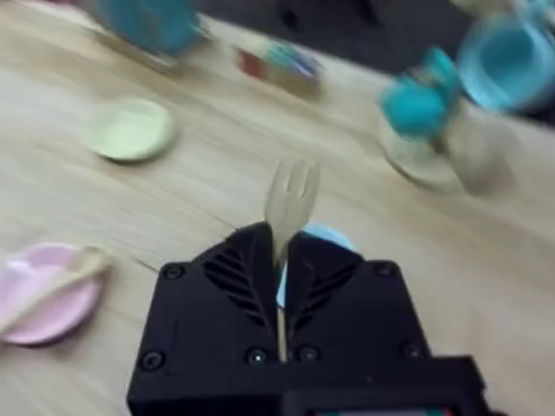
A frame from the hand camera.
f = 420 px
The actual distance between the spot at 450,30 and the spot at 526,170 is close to 1.600 m.
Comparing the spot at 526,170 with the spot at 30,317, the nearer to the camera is the spot at 30,317.
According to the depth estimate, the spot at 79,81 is 0.459 m from the camera.
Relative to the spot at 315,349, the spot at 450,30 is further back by 1.624 m.
